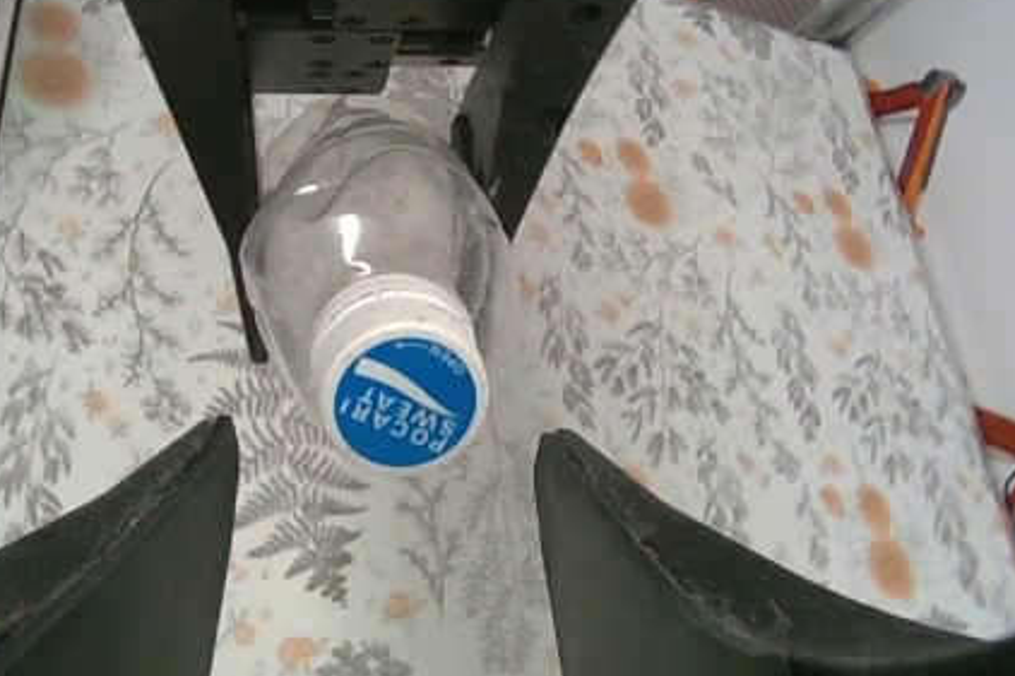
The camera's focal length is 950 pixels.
Let's figure out how wide the white cap at (x=398, y=364) is. Measure in inches. Reply in plain English. -> It's about 1.1 inches across.
what depth is the white cap at (x=398, y=364) at
Measure in inches. Reply in plain English. -> 6.2 inches from the camera.
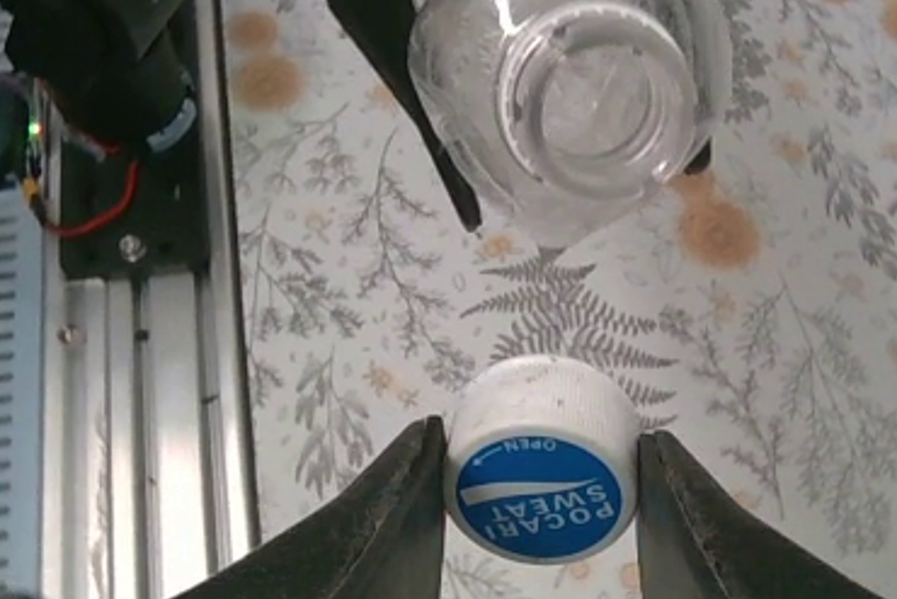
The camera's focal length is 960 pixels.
Let's figure out how wide the blue label at (x=539, y=498) is. Measure in inches. Reply in plain English. -> It's about 0.9 inches across.
what depth is the white cap at (x=544, y=428) at
Measure in inches. Reply in plain English. -> 5.2 inches from the camera.
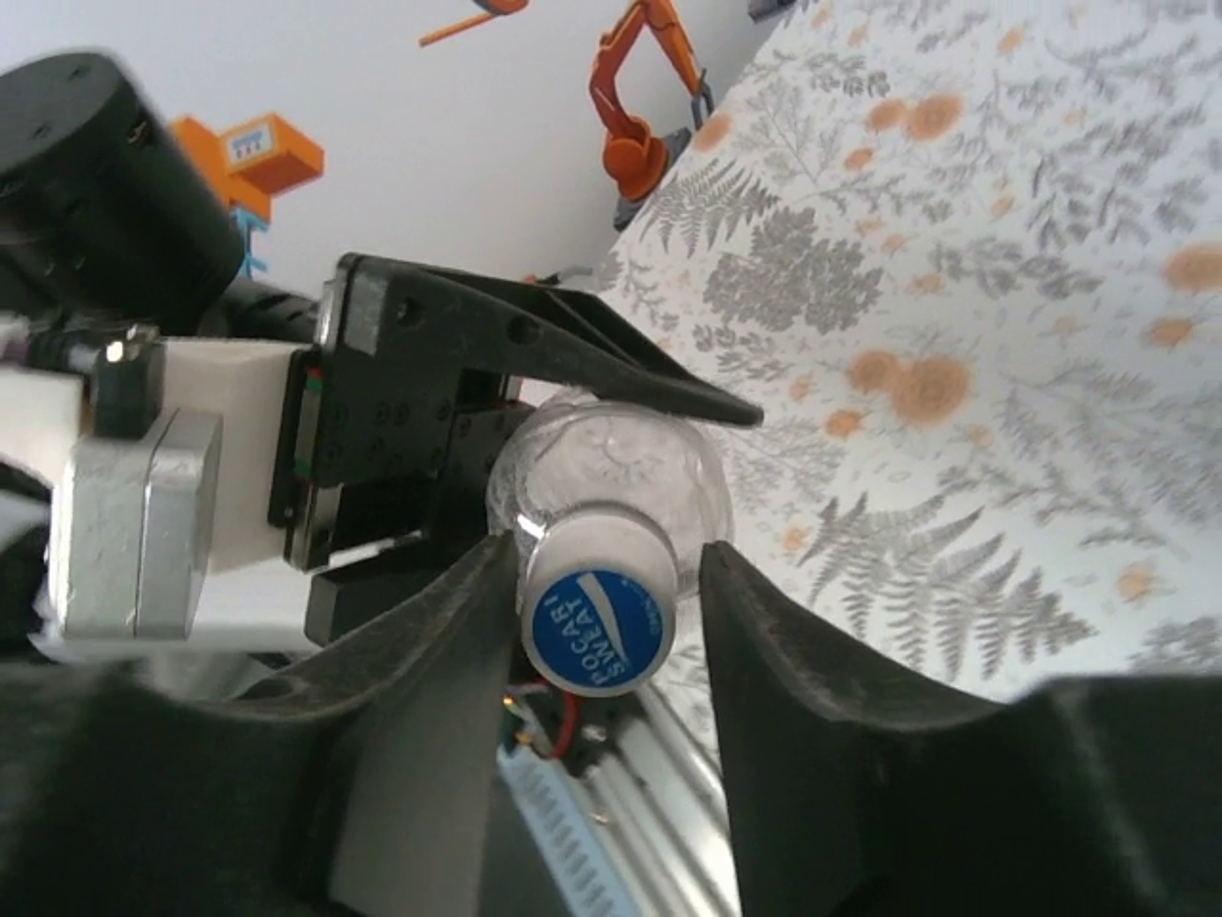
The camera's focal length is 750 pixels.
what depth is the white cap at (x=600, y=593) at
Measure in inches. Reply in plain English. -> 5.4 inches from the camera.
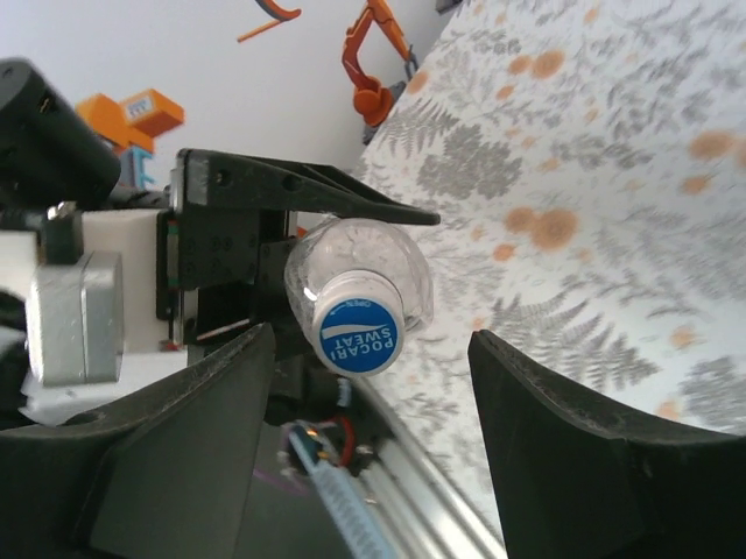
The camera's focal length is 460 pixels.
what depth is the blue label at (x=358, y=334) at
Measure in inches. Reply in plain English. -> 5.6 inches from the camera.
